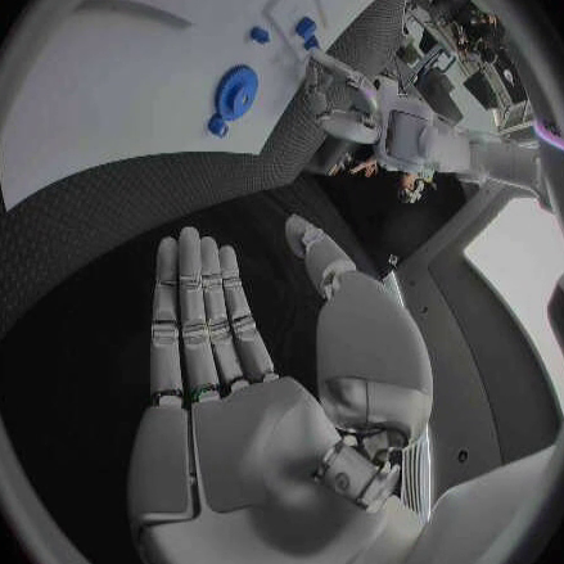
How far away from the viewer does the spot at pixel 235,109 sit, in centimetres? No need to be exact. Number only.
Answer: 16
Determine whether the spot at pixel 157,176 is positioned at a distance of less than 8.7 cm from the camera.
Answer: No.
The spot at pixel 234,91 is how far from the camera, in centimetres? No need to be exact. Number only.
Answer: 15
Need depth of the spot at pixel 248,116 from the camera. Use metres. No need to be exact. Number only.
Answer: 0.21
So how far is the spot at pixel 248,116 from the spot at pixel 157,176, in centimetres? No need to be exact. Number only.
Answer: 15
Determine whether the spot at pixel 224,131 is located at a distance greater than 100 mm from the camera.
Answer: Yes.
